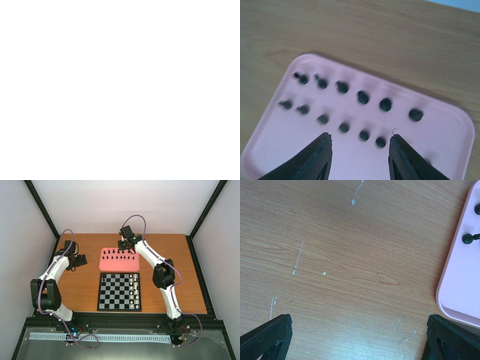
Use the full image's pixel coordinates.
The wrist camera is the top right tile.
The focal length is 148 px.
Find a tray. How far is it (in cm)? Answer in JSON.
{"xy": [274, 142], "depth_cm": 23.8}
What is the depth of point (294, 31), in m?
0.289
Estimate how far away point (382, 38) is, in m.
0.265
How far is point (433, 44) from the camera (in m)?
0.252
